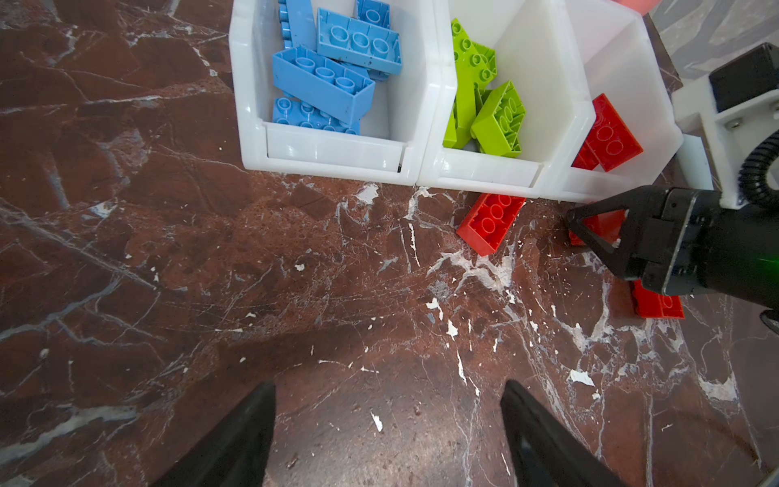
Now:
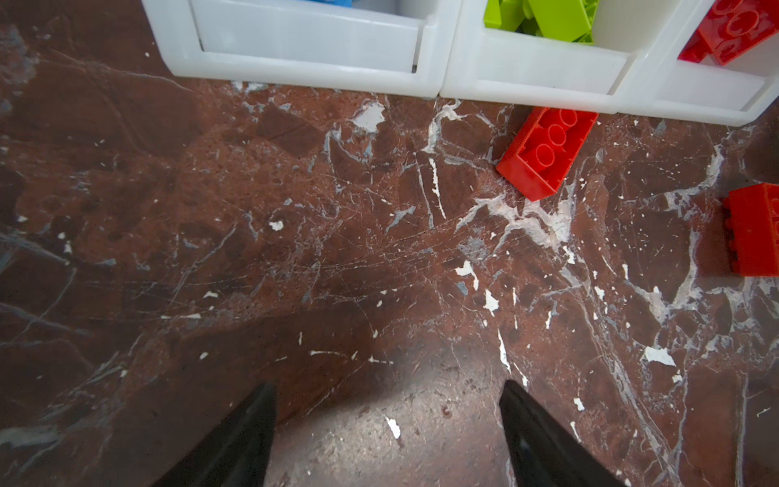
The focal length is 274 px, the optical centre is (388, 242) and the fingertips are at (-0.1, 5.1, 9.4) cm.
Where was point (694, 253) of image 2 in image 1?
[606, 299]
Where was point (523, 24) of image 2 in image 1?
[471, 140]
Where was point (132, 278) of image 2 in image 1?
[197, 301]
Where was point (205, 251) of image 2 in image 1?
[249, 283]
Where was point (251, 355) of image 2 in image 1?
[276, 361]
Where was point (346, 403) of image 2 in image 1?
[343, 401]
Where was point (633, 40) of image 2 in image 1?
[542, 155]
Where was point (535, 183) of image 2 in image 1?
[484, 243]
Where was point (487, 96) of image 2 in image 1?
[448, 186]
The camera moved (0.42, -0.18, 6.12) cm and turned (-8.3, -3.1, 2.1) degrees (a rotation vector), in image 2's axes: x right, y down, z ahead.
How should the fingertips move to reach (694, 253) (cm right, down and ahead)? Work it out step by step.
Match in image 1: (606, 299)
Lens distortion: small
Without the rotation = (606, 299) rotated by (8.3, 3.1, -2.1) degrees = (628, 252)
Shift in x = 628 - 694 = -66 px
Pixels from centre = 628 - 388 = 240 px
Depth = (focal length * move right - pixels from centre * move ahead) / shift = (274 * 0.42 - 240 * 6.12) / (-66) = (115.08 - 1468.8) / (-66) = -1353.72 / (-66) = 20.5 cm
Right of the camera ~ 23.1 cm
Down from the camera ~ 0.8 cm
From the fingertips = (right, down, depth) - fingertips = (23.1, 0.8, 20.5) - (-0.1, 5.1, 9.4) = (23.2, -4.3, 11.1) cm
Would closing now pinch that exact spot? no
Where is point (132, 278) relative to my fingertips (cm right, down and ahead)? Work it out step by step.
Match in image 1: (197, 301)
Lens distortion: small
Without the rotation = (197, 301) rotated by (8.3, 3.1, -2.1) degrees = (223, 265)
Shift in x = 223 - 132 = 91 px
Pixels from centre = 223 - 388 = -165 px
Depth = (focal length * move right - pixels from centre * move ahead) / shift = (274 * 0.42 - (-165) * 6.12) / 91 = (115.08 - (-1009.8)) / 91 = 1124.88 / 91 = 12.4 cm
Right of the camera = (x - centre x) * depth / focal length = (132 - 388) * 12.4 / 274 = -11.6 cm
Down from the camera = (y - centre y) * depth / focal length = (278 - 242) * 12.4 / 274 = 1.6 cm
From the fingertips = (right, down, depth) - fingertips = (-11.6, 1.6, 12.4) - (-0.1, 5.1, 9.4) = (-11.5, -3.5, 3.0) cm
Would closing now pinch that exact spot? no
